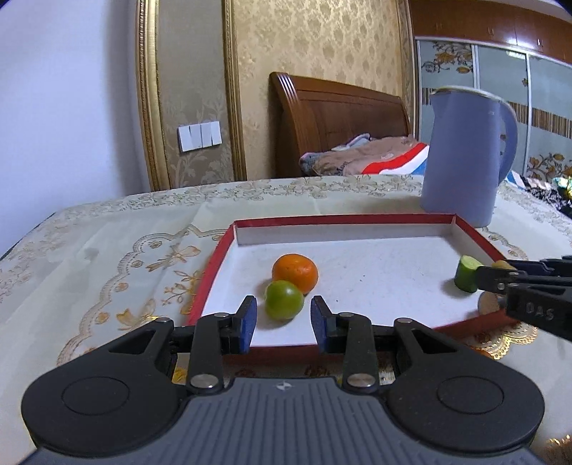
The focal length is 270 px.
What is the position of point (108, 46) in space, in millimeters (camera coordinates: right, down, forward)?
(-591, -644, 577)

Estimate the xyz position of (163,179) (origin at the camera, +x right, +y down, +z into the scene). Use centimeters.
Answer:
(-40.4, -19.5, 82.2)

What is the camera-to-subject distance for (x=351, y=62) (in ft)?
5.101

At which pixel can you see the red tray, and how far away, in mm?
[215,265], 262 mm

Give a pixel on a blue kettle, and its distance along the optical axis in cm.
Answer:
[465,161], 34.7 cm

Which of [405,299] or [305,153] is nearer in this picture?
[405,299]

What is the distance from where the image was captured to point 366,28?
1.593 m

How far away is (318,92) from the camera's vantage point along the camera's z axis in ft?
4.192

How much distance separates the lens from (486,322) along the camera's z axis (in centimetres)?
17.1

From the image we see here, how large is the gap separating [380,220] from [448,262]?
0.346 feet

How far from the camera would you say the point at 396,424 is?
0.142 feet

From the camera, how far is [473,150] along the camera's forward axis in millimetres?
334

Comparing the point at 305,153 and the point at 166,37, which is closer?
the point at 166,37

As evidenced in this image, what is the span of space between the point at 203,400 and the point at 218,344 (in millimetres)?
27

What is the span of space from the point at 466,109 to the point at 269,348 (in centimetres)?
43.2

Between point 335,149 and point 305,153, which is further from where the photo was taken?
point 335,149

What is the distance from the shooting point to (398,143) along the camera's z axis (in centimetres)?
158.8

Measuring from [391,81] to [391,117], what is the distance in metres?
0.498

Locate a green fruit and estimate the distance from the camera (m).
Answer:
(284, 299), 0.214 m

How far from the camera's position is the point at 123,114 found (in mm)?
721
